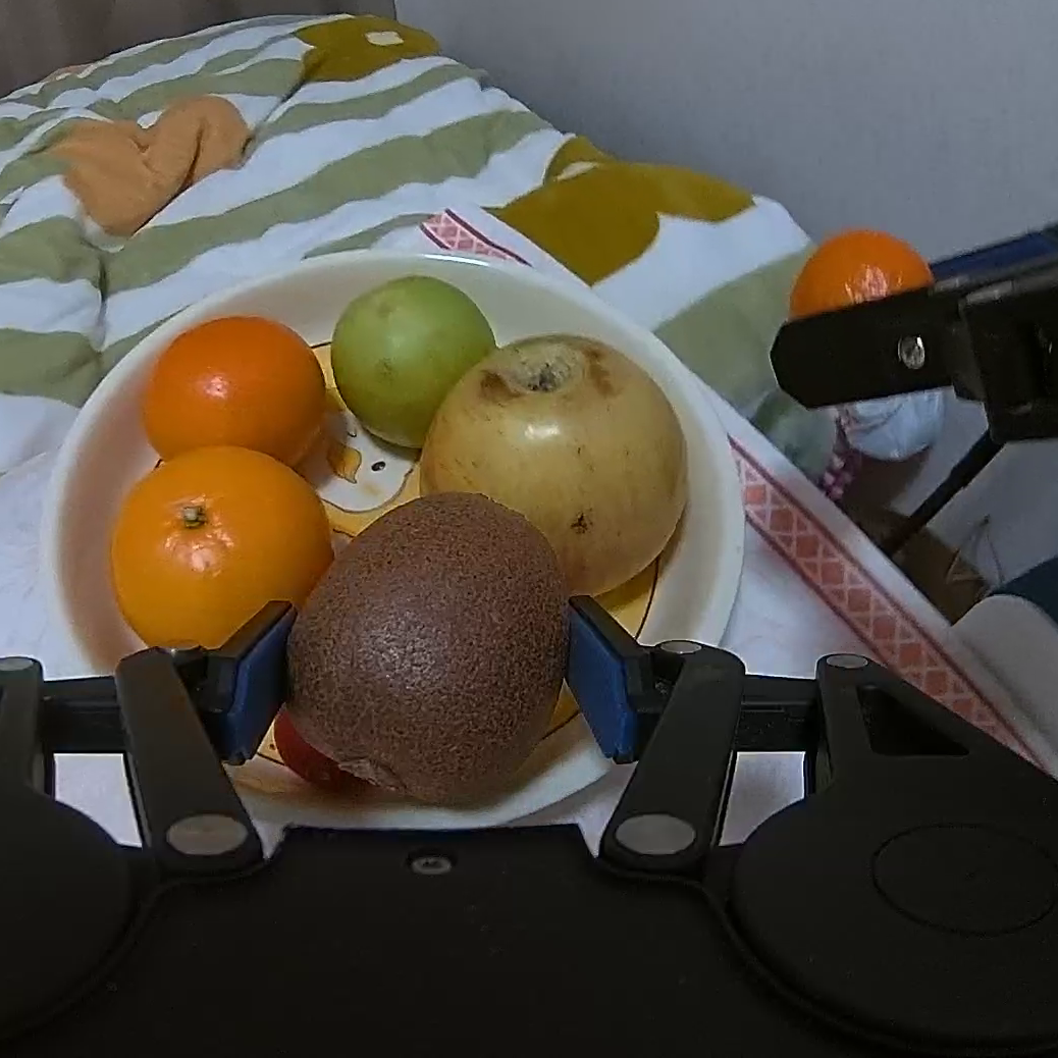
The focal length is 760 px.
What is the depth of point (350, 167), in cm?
70.5
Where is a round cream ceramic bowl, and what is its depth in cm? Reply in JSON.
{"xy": [69, 487], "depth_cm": 20.8}
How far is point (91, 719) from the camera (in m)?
0.096
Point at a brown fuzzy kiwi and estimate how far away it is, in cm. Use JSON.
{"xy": [428, 645], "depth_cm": 12.8}
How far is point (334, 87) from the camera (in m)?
0.821
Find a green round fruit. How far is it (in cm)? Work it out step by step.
Position in the image: (411, 357)
Edges: (355, 416), (452, 285)
Apparent size = sqrt((452 - 355)^2 + (416 - 285)^2) = 163 px
Actual size: about 5.0 cm
Distance = focal length * actual size / apparent size = 760 * 5.0 / 163 = 23.3 cm
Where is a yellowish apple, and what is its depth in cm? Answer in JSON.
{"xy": [559, 459], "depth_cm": 17.7}
